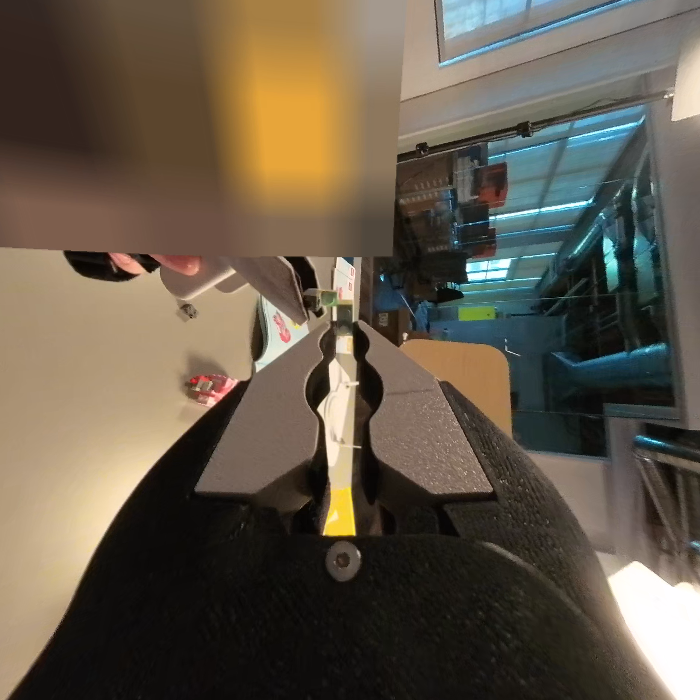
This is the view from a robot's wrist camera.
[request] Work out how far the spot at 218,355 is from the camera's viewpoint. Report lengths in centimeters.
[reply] 38.1 cm.
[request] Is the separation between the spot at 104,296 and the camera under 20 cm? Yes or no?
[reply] No.
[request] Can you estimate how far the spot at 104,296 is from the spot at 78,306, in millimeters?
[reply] 22 mm.
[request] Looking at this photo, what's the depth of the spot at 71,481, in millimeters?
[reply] 238 mm.
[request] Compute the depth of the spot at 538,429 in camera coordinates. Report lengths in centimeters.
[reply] 396.1 cm.
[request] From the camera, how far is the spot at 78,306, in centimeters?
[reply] 24.4 cm.
